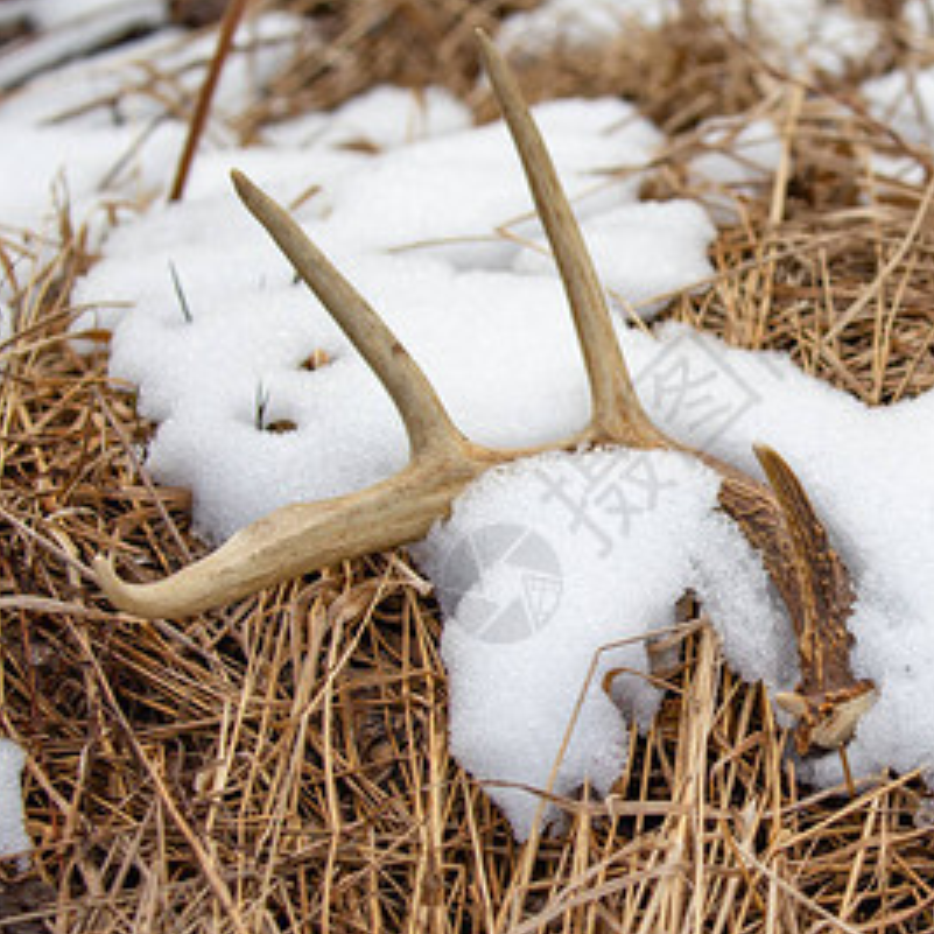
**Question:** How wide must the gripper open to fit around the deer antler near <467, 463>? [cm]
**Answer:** 21.7

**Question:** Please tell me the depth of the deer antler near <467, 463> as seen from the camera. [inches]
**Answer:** 29.7

